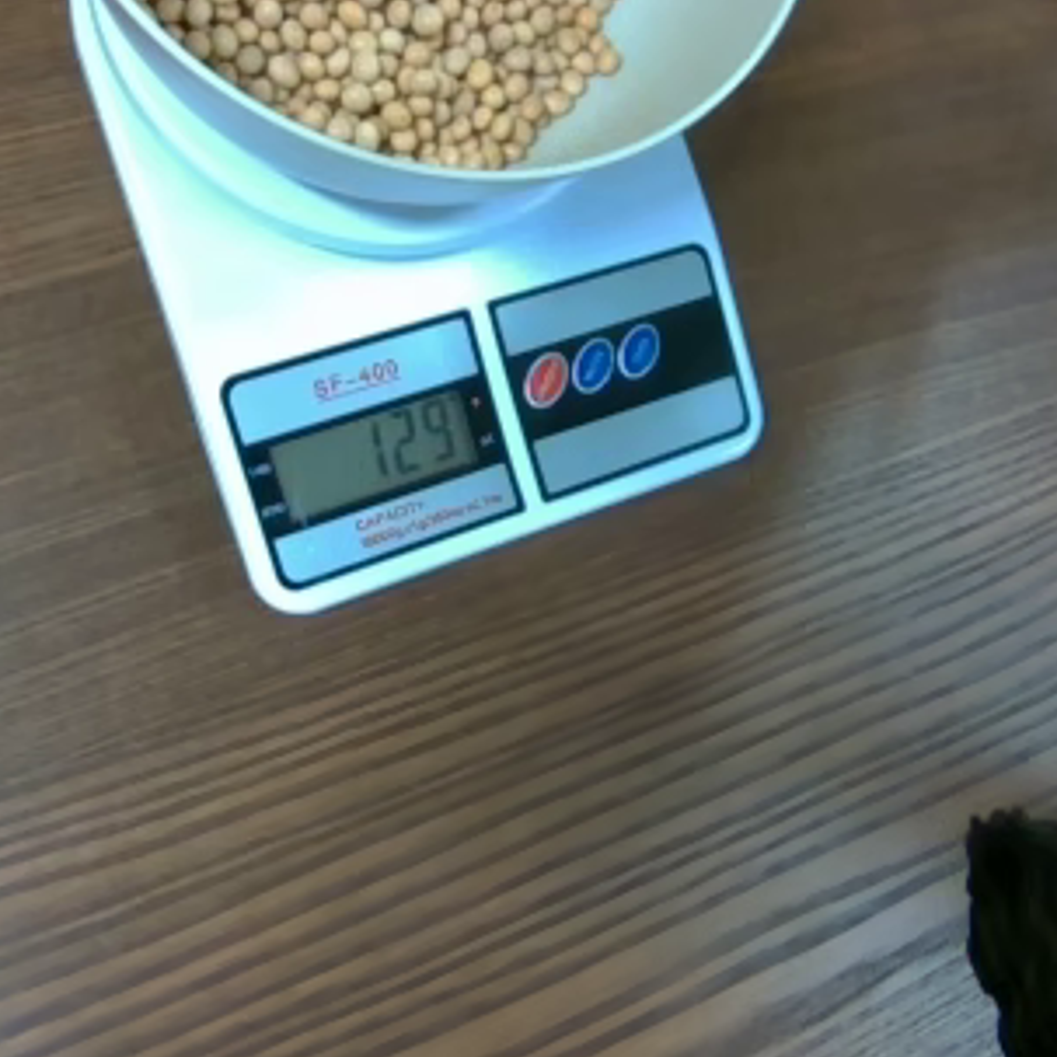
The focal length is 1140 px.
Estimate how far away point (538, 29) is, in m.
0.28
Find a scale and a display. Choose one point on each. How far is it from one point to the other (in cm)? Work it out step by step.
Scale: pixel (465, 364), depth ≈ 29.7 cm
Display: pixel (388, 451), depth ≈ 29.4 cm
Difference in the image plane ≈ 3.0 cm
Depth difference = 29.7 − 29.4 = 0.3 cm
Straight-line distance = √(difference in the image plane² + depth difference²) = √(3.0² + 0.3²) = 3.0 cm
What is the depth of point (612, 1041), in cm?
30.9
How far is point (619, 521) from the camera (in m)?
0.33
